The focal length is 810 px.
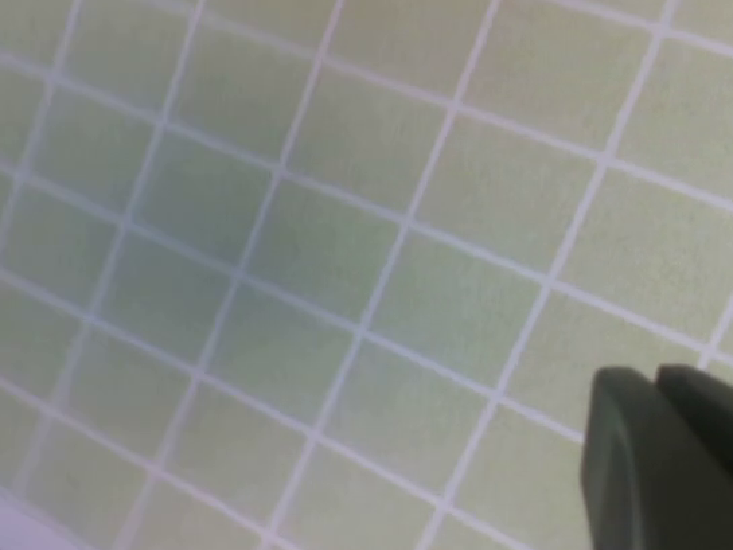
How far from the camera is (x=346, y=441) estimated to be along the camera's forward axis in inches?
11.03

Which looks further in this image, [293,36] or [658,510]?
[293,36]

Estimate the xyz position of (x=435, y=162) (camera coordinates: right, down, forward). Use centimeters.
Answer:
(2.2, -3.7, 26.8)

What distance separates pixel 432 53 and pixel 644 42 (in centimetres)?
6.4

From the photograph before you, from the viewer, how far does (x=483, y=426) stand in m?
0.266

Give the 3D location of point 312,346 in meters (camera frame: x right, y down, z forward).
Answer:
(-0.019, 0.025, 0.283)

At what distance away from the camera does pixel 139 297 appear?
0.303 metres

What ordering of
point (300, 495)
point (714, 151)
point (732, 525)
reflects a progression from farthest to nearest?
point (300, 495) → point (714, 151) → point (732, 525)

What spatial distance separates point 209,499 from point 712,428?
23.1cm

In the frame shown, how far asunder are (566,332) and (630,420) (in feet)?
0.540

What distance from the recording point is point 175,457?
0.986 feet

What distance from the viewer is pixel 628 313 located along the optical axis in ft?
0.826

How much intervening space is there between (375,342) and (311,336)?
2.3 cm

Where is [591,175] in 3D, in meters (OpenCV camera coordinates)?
(0.069, -0.030, 0.254)

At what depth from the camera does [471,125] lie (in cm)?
26.4

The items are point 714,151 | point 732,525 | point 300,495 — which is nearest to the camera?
point 732,525

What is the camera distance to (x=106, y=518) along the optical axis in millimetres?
310

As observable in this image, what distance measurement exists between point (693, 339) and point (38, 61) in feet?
0.817

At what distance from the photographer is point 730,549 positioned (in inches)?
2.57

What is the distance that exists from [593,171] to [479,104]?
0.042 metres

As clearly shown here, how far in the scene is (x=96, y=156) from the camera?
0.300m

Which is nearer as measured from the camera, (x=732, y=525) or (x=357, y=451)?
(x=732, y=525)
